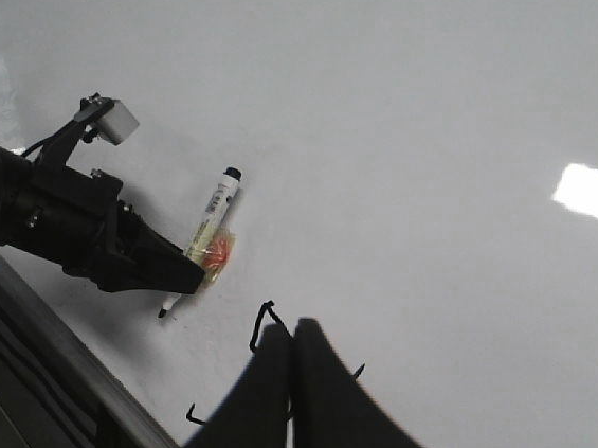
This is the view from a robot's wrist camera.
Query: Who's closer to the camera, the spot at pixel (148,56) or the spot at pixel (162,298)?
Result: The spot at pixel (162,298)
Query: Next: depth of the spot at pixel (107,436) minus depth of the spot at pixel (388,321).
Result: 22.1 centimetres
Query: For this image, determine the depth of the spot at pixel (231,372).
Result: 38.9 centimetres
